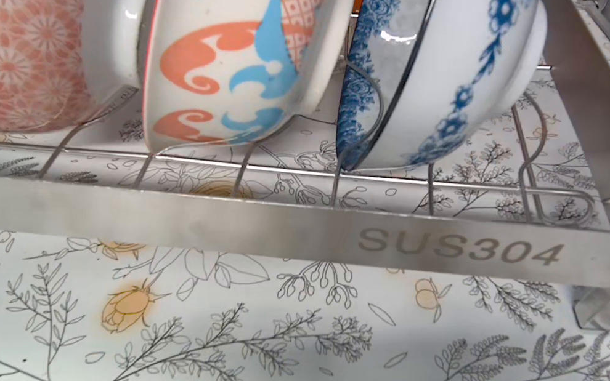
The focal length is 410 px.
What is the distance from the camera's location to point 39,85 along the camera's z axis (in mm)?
153

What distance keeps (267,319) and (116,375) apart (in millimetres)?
61

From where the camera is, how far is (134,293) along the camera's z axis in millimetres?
187

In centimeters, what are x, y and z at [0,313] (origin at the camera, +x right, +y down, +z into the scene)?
(-12.7, 4.8, 18.3)

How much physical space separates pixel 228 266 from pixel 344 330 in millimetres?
60

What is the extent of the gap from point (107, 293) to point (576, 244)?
0.18 m

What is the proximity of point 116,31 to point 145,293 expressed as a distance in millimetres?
102

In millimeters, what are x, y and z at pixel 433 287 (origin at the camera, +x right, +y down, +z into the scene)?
(59, 41, 186)

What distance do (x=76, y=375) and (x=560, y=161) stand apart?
0.26 m

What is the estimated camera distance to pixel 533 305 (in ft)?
0.59

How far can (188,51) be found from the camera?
0.12 meters

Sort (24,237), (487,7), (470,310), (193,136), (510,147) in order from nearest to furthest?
(487,7)
(193,136)
(470,310)
(24,237)
(510,147)

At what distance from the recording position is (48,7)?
14.2cm

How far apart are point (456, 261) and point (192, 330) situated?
0.362 ft

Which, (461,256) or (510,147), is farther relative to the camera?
(510,147)

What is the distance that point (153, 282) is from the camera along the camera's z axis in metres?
0.19

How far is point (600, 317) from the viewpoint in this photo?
0.540 ft

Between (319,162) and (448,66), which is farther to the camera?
(319,162)

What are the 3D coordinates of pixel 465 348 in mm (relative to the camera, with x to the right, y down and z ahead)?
(67, 62, 168)

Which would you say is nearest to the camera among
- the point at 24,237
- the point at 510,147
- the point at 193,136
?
the point at 193,136

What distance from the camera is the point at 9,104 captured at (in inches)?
6.11

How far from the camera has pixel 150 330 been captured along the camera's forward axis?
6.98 inches

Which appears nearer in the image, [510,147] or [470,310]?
[470,310]
